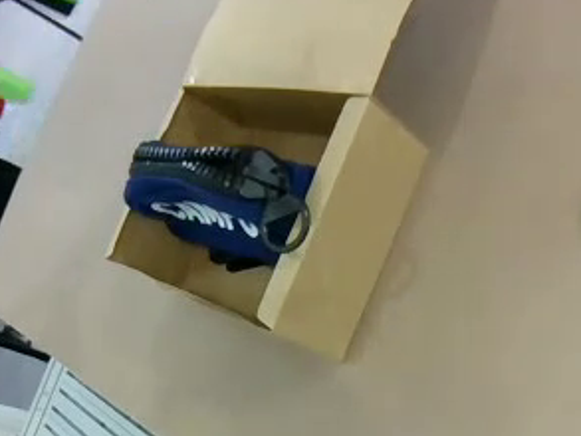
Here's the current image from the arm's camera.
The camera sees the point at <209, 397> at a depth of 62cm.
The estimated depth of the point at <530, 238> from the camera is 48cm.
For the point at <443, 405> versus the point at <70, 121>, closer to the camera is the point at <443, 405>.
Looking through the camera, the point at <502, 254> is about 49cm away.
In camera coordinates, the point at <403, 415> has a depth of 49cm.
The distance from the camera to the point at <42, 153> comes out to 104cm.
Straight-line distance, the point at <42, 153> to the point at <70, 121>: 7cm.
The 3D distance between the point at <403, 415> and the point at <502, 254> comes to 13cm.
